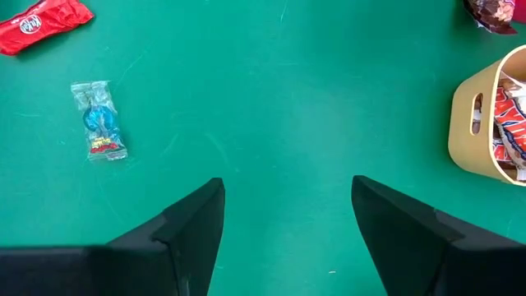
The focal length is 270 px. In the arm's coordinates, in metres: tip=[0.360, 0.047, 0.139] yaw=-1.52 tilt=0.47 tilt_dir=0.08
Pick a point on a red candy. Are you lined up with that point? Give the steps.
Red candy: pixel (53, 16)
Where the gripper would land: (275, 184)
Gap right in the picture ≈ -0.201 m
Gap up in the picture ≈ 0.149 m
Picture right, in the arm's axes = (cos(yaw), sin(yaw)) = (cos(-1.52), sin(-1.52)) = (0.051, -0.999)
Picture up, in the arm's axes = (-sin(yaw), cos(yaw)) = (0.999, 0.051)
Move = gap right * picture right + gap up * picture up = -0.201 * (0.051, -0.999) + 0.149 * (0.999, 0.051) = (0.139, 0.208) m
New position = tip + move = (0.360, 0.047) + (0.139, 0.208) = (0.499, 0.255) m
Length of the move = sqrt(0.139^2 + 0.208^2) = 0.250 m
Lined up (within 0.02 m)? 0.250 >= 0.02, so no
